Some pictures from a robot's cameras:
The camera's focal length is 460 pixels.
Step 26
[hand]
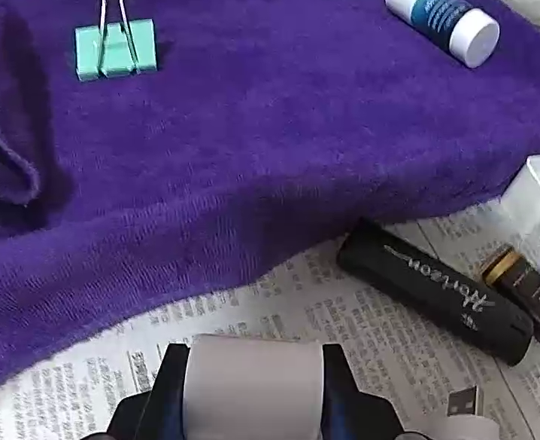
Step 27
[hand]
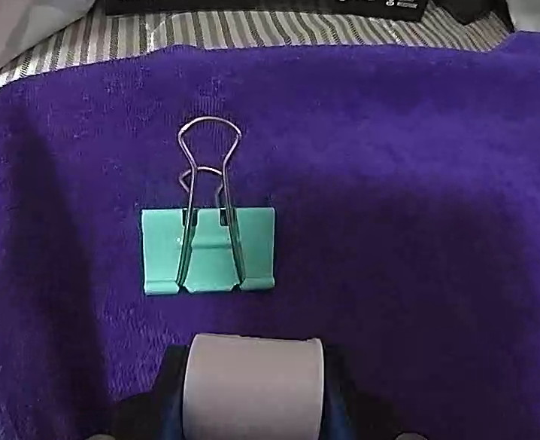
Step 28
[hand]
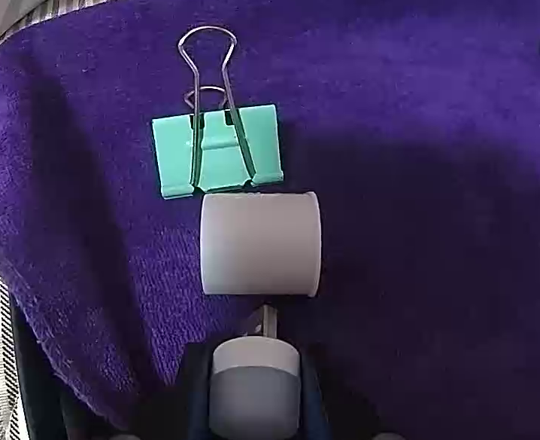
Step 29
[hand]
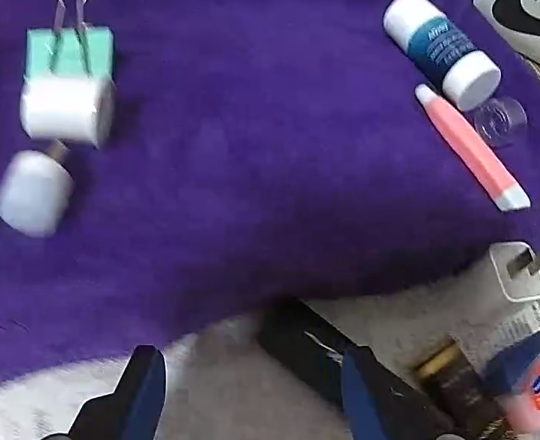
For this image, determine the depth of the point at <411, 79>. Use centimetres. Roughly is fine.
26
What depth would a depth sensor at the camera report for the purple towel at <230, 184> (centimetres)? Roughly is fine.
19
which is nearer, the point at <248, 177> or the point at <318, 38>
point at <248, 177>
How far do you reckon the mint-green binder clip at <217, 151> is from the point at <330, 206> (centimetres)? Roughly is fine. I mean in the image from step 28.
4
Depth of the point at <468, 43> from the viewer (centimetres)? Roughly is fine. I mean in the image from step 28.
21
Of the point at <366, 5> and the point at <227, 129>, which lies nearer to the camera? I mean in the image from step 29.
point at <227, 129>
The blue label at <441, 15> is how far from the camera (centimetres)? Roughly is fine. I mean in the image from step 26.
26
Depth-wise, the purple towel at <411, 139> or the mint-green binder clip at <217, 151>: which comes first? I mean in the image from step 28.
mint-green binder clip
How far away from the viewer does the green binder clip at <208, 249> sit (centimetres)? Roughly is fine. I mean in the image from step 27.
14
